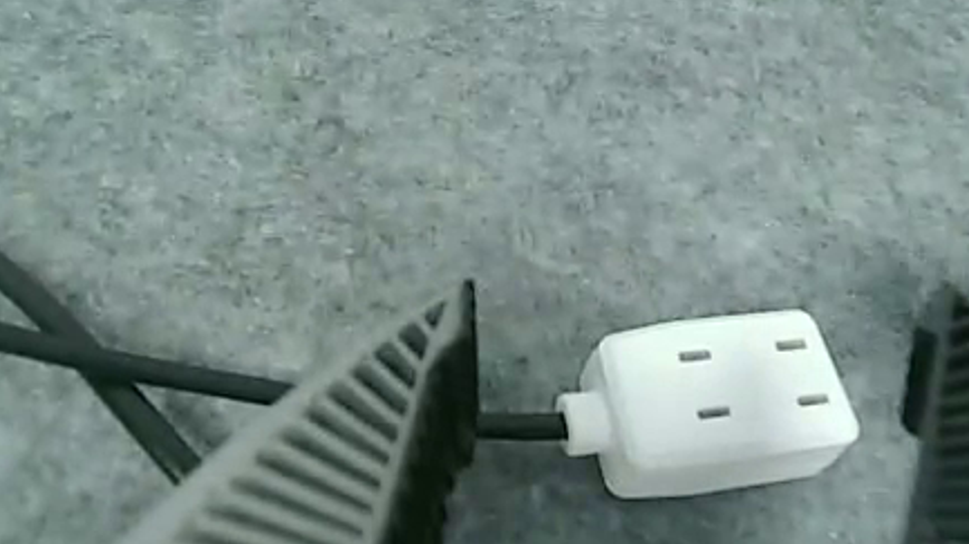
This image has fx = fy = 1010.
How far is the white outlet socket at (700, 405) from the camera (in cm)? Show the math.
Real size ≈ 5.5 cm
Endpoints: (565, 427), (840, 384)
Size in pixels = √((840 - 565)² + (427 - 384)²) = 278 px
Distance from the camera = focal length × real size / size in pixels = 1010 × 5.5 / 278 = 20.0 cm
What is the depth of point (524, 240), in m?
0.225
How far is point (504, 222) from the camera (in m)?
0.226
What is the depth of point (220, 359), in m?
0.189
